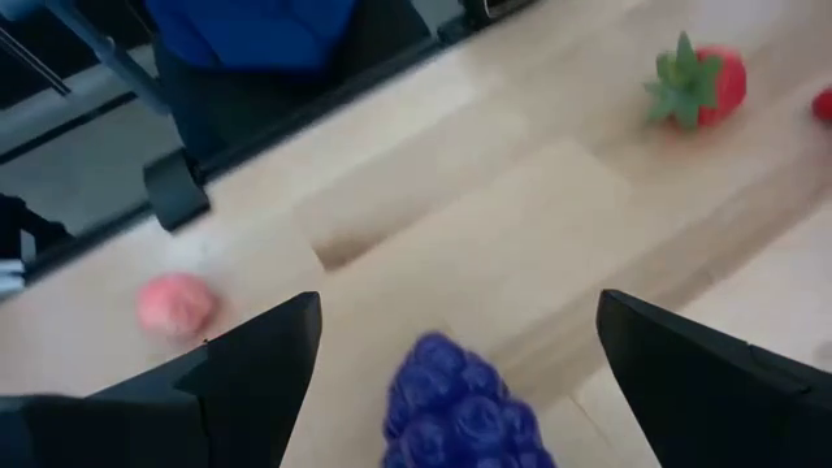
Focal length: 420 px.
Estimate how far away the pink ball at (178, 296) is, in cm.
17.1
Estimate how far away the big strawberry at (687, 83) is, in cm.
17.5
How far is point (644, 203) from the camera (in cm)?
17.4
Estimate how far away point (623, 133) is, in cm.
19.5
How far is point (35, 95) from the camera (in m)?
1.64
